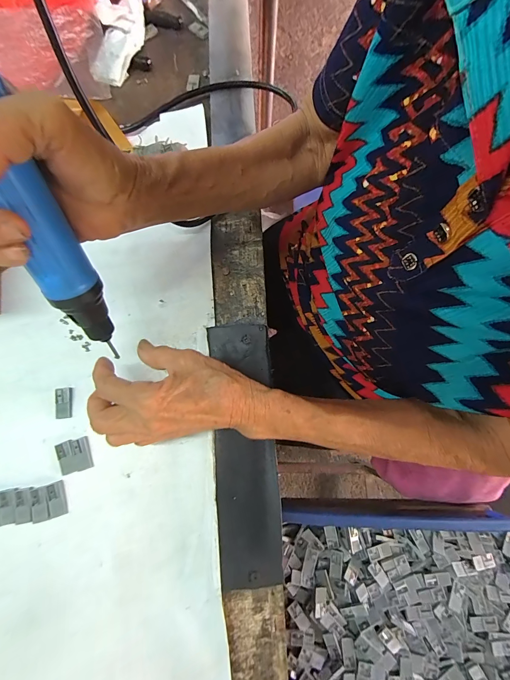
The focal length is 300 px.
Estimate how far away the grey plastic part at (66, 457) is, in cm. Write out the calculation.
Edges: (63, 442), (70, 473)
Real size ≈ 2.9 cm
Size in the image = √((70 - 63)² + (473 - 442)²) = 32 px
Depth = focal length · real size / size in the image = 300 · 2.9 / 32 = 27.2 cm
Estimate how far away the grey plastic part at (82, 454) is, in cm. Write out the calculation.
Edges: (78, 438), (85, 470)
Real size ≈ 2.9 cm
Size in the image = √((85 - 78)² + (470 - 438)²) = 33 px
Depth = focal length · real size / size in the image = 300 · 2.9 / 33 = 26.4 cm
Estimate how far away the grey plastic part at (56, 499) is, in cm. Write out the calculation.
Edges: (54, 482), (59, 516)
Real size ≈ 3.0 cm
Size in the image = √((59 - 54)² + (516 - 482)²) = 34 px
Depth = focal length · real size / size in the image = 300 · 3.0 / 34 = 26.5 cm
